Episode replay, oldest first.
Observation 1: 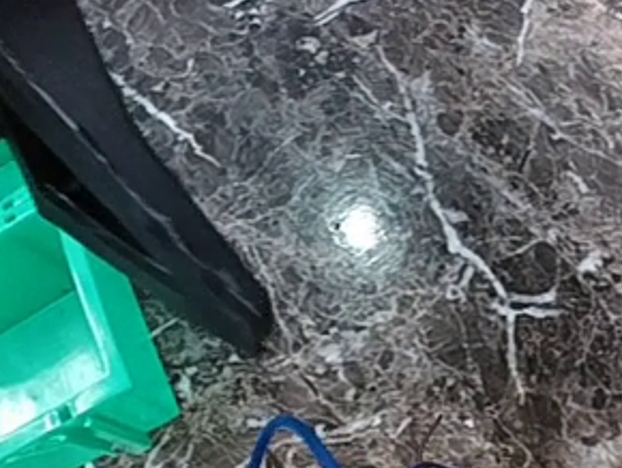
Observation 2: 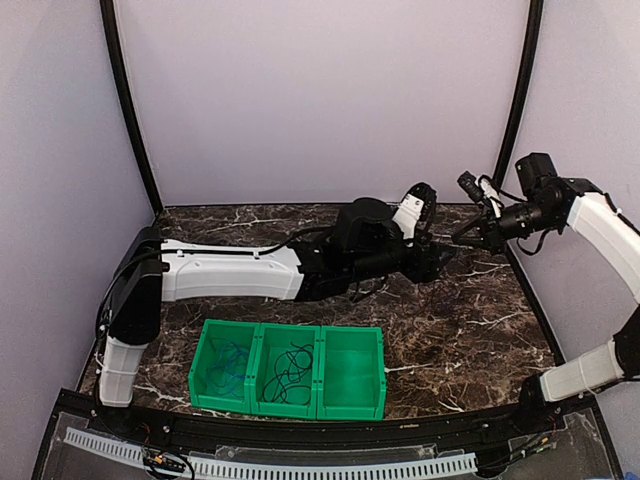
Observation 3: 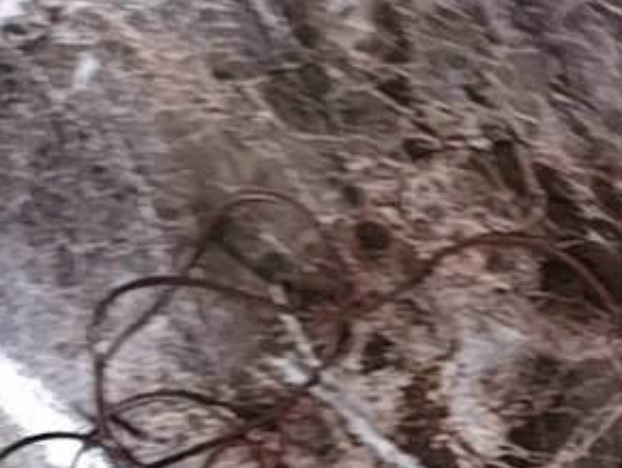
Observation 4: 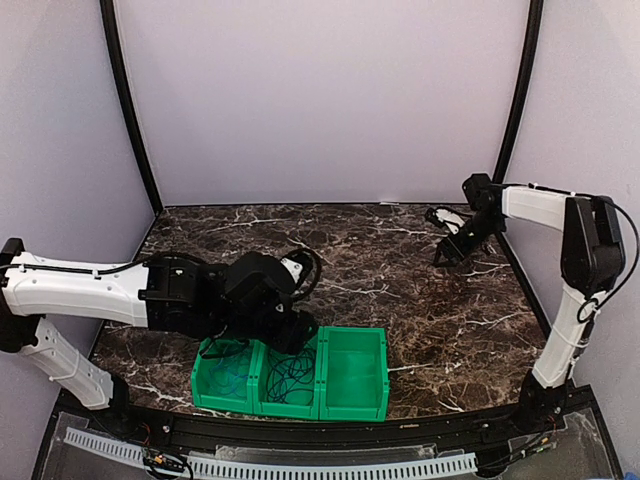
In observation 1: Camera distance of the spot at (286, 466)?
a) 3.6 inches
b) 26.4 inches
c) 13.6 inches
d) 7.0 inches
c) 13.6 inches
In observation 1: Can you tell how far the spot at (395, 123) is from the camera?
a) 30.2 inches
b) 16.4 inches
b) 16.4 inches
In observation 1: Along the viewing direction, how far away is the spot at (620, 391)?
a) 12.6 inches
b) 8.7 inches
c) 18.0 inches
a) 12.6 inches
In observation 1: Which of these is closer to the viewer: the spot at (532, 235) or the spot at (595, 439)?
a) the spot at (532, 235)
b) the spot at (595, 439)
b) the spot at (595, 439)
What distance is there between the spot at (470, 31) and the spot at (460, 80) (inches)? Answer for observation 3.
0.5 inches
